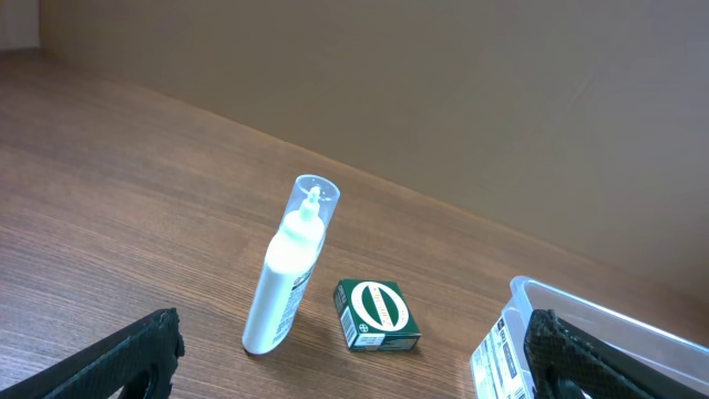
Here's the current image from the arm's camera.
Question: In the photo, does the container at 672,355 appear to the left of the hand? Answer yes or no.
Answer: No.

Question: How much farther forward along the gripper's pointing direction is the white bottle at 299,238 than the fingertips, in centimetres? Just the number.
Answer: 12.7

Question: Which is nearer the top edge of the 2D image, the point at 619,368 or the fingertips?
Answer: The fingertips.

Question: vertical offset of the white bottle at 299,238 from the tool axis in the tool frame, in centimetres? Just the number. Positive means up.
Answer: -5.3

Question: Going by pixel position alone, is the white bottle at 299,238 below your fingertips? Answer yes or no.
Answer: No.

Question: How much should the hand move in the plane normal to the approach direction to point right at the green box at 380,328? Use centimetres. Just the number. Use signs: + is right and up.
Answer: +2.2, -15.9

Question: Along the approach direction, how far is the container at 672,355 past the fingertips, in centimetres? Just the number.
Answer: 16.1

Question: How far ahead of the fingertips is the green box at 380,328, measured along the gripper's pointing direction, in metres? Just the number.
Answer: 0.155

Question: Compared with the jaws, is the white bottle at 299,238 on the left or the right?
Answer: left

